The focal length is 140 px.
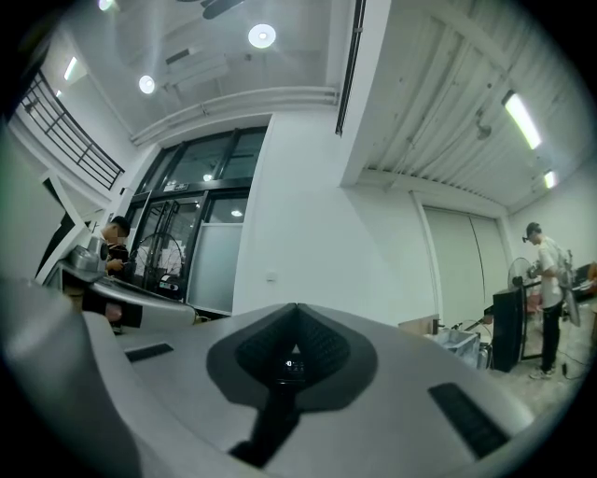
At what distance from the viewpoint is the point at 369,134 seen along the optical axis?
1.03 metres

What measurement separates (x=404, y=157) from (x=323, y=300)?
6.475ft

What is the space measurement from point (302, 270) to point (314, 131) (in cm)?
237.6

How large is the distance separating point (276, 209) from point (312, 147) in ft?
4.14

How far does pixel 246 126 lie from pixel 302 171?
238.0 centimetres

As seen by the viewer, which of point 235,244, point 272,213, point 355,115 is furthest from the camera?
point 235,244

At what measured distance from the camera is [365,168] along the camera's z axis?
1729 millimetres

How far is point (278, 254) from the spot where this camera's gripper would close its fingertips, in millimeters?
1350

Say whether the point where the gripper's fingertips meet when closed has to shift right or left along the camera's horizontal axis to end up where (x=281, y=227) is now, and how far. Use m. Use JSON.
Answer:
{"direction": "left", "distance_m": 0.192}

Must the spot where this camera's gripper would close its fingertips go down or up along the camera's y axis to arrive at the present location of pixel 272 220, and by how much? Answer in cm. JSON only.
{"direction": "up", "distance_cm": 22.4}

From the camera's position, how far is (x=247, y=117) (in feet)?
8.34

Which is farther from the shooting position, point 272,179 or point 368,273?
point 272,179

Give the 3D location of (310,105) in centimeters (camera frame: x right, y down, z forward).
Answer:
(23.9, -289.3, 244.7)

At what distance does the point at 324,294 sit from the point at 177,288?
1213 mm

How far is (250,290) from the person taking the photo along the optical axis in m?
1.31

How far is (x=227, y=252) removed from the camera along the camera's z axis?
1.79 m

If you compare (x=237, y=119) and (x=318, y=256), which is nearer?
(x=318, y=256)

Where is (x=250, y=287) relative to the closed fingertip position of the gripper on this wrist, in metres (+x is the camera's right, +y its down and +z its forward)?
(-0.482, 0.459, 1.216)

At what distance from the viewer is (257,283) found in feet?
4.38

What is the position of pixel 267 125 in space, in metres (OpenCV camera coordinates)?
(-0.755, -2.600, 2.783)

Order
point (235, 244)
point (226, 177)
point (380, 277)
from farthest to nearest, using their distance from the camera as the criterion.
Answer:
point (226, 177), point (235, 244), point (380, 277)

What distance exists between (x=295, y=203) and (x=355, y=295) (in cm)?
119.4

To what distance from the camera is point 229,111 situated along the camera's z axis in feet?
8.50

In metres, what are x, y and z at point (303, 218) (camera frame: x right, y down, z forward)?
(0.048, -0.191, 1.565)

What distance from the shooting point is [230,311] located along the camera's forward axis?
5.006 feet

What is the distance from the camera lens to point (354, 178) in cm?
159.5

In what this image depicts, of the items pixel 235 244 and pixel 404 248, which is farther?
pixel 235 244
